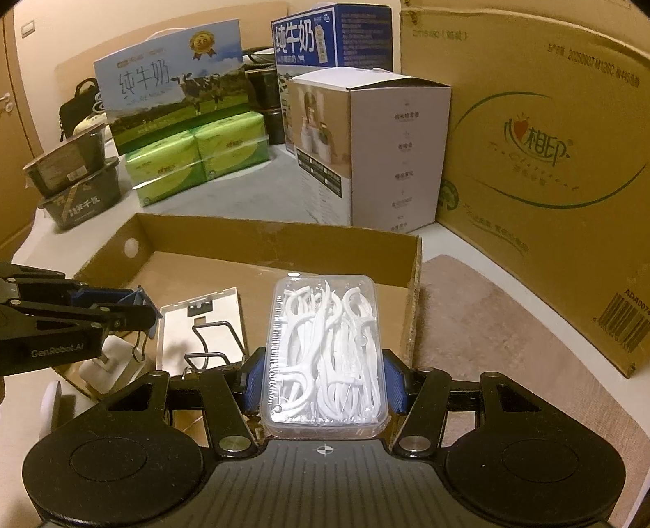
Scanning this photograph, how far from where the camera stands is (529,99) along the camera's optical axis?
0.200 m

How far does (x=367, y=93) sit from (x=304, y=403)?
0.242m

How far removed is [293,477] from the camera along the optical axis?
46 mm

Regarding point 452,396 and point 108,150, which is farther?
point 108,150

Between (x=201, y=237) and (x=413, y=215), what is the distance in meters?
0.249

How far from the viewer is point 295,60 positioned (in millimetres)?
416

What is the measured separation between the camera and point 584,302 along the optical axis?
0.221 metres

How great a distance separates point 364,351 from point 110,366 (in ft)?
0.733

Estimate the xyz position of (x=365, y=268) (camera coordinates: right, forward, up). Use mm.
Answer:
(39, 294, -4)

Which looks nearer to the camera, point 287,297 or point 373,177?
point 287,297

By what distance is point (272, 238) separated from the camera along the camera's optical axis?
30.2 cm

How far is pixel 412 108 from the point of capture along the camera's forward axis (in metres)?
0.265

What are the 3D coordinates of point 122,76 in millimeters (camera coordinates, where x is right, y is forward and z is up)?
(-351, 373, 333)

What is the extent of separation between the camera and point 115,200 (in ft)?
1.718

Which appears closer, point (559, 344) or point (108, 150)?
point (559, 344)

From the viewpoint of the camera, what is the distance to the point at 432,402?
72 mm

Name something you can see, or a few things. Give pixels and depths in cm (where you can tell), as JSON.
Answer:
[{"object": "wire clip", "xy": [214, 342]}, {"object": "shallow cardboard tray", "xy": [280, 233], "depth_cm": 29.4}, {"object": "beige mat", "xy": [509, 347], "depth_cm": 23.7}, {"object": "plate", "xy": [201, 321], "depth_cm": 27.8}]
